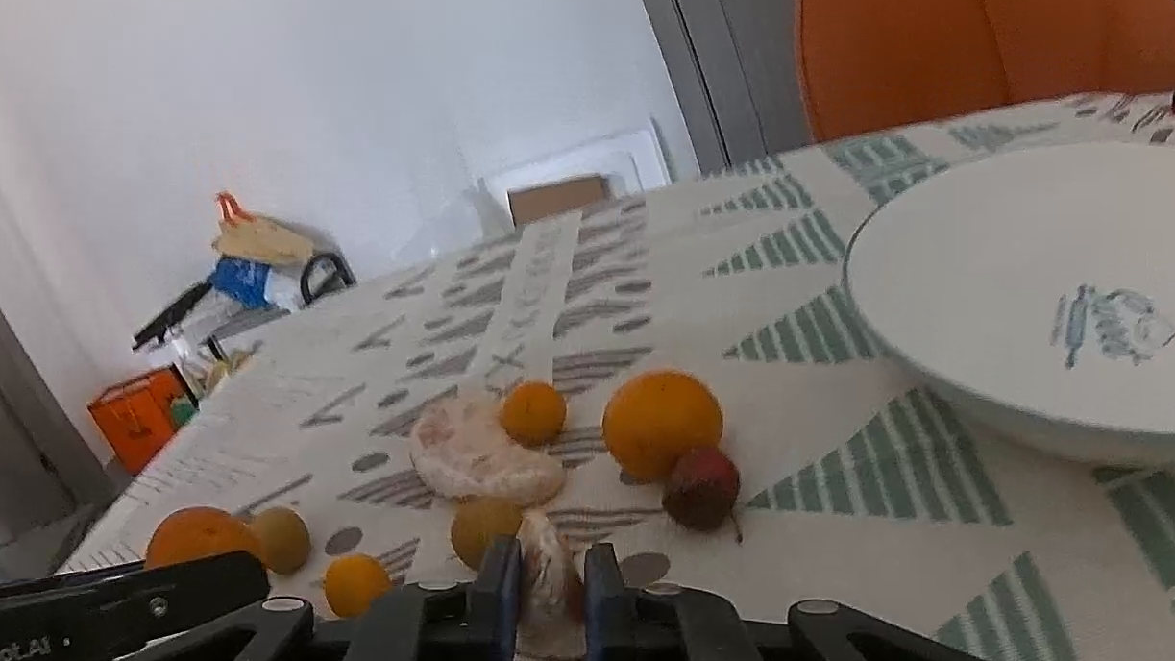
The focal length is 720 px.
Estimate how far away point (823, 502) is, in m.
0.199
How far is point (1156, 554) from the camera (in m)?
0.131
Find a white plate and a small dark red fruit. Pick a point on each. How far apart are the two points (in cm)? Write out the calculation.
White plate: at (1112, 301), depth ≈ 20.7 cm
Small dark red fruit: at (700, 496), depth ≈ 20.3 cm
Difference across the image ≈ 17.6 cm
Depth difference = 20.7 − 20.3 = 0.4 cm
Distance = √(difference across the image² + depth difference²) = √(17.6² + 0.4²) = 17.6 cm
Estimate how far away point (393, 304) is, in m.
0.498
